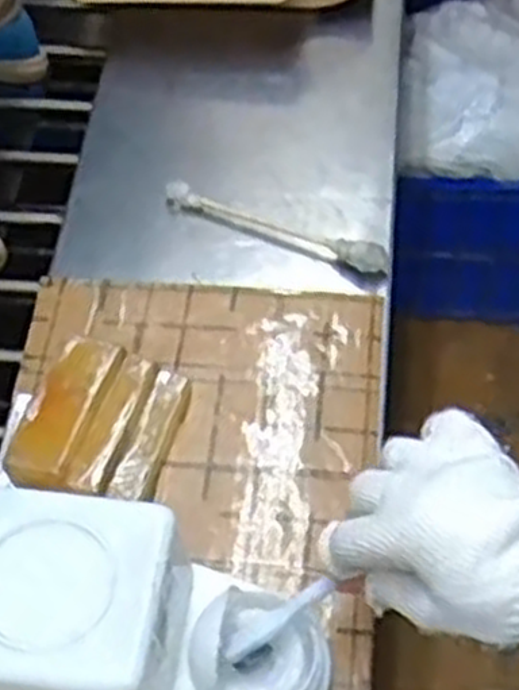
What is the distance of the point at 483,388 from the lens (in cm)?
158.8

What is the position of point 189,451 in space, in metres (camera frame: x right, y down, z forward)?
(-0.043, 0.066, 0.633)

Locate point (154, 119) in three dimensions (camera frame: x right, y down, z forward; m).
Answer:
(-0.079, -0.170, 0.802)

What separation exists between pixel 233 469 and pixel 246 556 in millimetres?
58

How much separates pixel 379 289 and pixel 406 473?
25.2cm

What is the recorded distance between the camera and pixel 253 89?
2.789 feet

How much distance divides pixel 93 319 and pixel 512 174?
2.824 feet

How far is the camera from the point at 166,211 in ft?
2.479

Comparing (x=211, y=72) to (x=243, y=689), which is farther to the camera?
(x=211, y=72)

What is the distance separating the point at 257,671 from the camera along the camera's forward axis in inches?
20.74

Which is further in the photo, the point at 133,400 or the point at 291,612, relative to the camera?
the point at 133,400

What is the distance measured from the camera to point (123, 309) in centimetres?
69.8

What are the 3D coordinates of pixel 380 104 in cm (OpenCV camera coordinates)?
(9.8, -19.2, 83.9)

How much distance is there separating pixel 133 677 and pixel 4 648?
6.1 centimetres

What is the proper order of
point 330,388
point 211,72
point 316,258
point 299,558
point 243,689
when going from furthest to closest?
1. point 211,72
2. point 316,258
3. point 330,388
4. point 299,558
5. point 243,689

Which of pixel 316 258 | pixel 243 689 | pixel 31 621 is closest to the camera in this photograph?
pixel 31 621

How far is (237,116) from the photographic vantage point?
0.824 m

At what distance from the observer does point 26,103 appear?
901 millimetres

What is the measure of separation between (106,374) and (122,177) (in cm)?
19.5

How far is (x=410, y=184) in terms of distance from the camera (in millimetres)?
1423

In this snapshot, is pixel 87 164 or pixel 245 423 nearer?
pixel 245 423

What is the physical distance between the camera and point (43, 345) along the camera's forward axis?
69.0 cm

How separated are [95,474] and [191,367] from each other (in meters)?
0.105
